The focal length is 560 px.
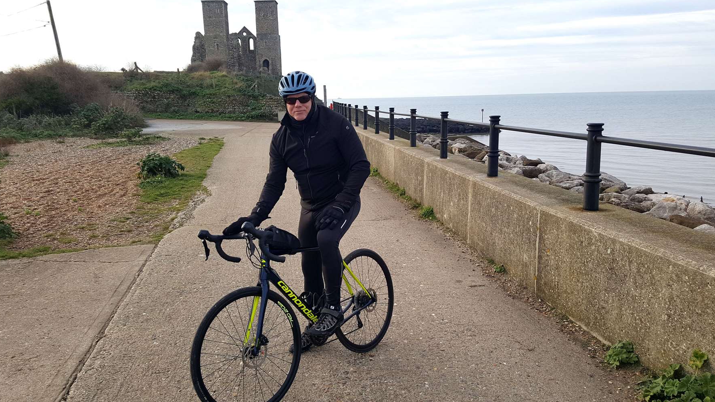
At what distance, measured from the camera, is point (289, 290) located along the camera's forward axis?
3.47 metres

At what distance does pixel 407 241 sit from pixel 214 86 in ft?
139

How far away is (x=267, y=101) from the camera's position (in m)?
42.3

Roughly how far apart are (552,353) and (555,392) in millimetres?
567

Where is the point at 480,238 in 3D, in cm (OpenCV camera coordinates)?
(139, 42, 631)

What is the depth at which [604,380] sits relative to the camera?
11.6 ft

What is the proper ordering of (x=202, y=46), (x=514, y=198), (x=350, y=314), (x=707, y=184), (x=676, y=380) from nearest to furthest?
1. (x=676, y=380)
2. (x=350, y=314)
3. (x=514, y=198)
4. (x=707, y=184)
5. (x=202, y=46)

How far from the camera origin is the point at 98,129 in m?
25.8

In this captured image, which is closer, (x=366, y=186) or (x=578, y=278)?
(x=578, y=278)

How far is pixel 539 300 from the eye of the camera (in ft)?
16.0

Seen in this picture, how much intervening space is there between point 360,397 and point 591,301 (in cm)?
188

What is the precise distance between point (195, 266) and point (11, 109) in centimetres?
3288

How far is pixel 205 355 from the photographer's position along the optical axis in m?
3.06

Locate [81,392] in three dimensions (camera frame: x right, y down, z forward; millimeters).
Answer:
(-1713, 1192, 3514)

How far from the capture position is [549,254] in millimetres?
4698

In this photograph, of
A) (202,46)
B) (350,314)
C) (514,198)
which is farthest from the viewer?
(202,46)

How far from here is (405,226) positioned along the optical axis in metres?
7.98

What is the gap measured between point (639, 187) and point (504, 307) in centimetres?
894

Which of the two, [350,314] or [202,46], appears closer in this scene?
[350,314]

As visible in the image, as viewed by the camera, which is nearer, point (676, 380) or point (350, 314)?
point (676, 380)

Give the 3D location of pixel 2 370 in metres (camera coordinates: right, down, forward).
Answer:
(-2.40, 1.15, 3.85)

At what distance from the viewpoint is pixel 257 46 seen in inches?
2758

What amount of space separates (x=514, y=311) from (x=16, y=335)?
4001 mm
